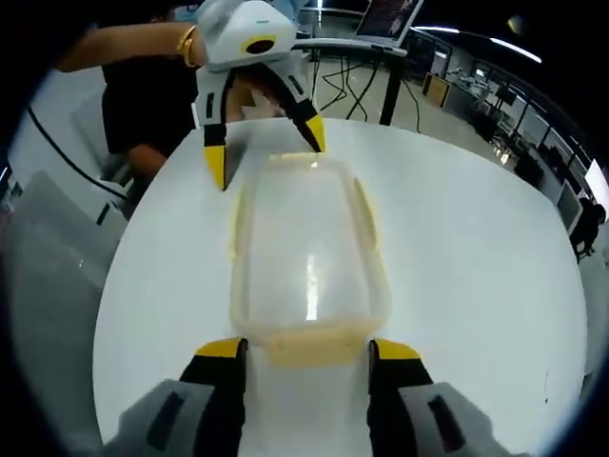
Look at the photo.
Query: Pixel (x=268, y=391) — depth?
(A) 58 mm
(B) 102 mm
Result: (B) 102 mm
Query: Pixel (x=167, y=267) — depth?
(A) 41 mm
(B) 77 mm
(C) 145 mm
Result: (C) 145 mm
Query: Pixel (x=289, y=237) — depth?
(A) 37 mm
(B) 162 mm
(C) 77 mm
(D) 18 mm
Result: (B) 162 mm
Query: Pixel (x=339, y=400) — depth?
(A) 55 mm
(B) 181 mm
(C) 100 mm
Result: (C) 100 mm
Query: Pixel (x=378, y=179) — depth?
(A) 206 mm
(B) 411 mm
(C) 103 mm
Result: (A) 206 mm
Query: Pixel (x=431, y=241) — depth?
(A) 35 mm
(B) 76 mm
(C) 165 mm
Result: (C) 165 mm
